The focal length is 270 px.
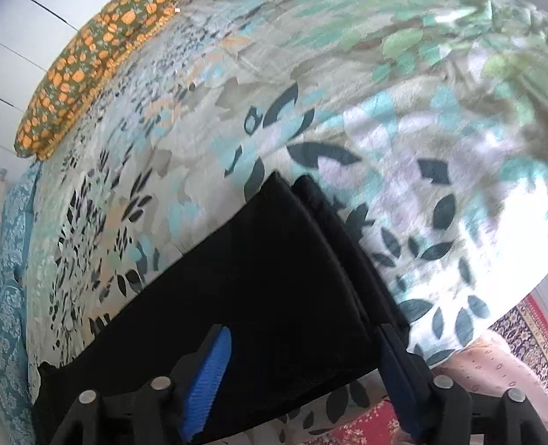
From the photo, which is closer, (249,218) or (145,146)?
(249,218)

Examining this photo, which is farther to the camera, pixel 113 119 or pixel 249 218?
pixel 113 119

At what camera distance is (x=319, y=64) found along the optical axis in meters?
0.247

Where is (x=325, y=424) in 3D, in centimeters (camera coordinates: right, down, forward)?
(3.3, 13.8, 14.3)

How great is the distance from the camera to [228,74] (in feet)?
1.078

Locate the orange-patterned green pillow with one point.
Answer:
[90, 57]

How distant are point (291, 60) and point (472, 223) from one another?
0.259 meters

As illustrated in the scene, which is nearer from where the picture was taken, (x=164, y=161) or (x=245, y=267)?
(x=245, y=267)

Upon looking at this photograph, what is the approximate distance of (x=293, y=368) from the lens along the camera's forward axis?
13.8 cm

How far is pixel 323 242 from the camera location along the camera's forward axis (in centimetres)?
15.1

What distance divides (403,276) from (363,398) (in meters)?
0.084

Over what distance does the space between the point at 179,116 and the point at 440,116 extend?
0.328 m

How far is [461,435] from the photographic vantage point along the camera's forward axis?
0.122 feet

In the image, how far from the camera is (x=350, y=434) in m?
0.453

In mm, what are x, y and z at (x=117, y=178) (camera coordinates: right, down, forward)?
(-268, -83, 402)

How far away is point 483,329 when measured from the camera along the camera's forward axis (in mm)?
120

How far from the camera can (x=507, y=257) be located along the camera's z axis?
0.115 m

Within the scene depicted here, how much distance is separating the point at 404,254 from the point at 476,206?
5.7 cm
